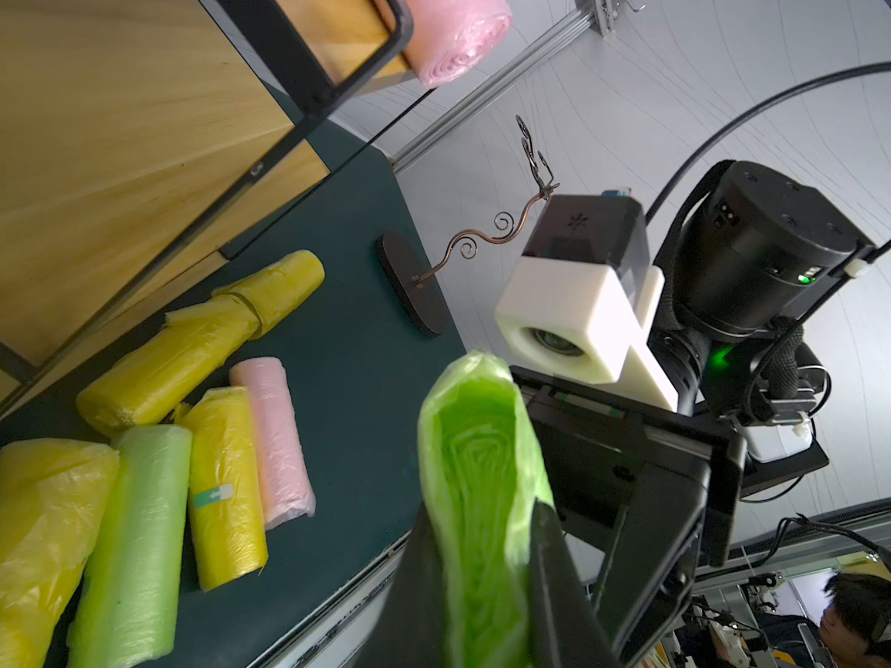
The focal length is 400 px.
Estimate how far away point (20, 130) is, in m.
0.19
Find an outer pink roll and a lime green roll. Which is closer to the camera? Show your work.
Outer pink roll: pixel (261, 375), depth ≈ 38.9 cm
Lime green roll: pixel (124, 625), depth ≈ 23.9 cm
Comparison: 23.9 < 38.9
Closer to the camera: lime green roll
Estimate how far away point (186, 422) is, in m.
0.32
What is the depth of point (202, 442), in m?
0.32
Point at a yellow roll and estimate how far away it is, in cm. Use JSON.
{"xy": [226, 507], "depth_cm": 30.9}
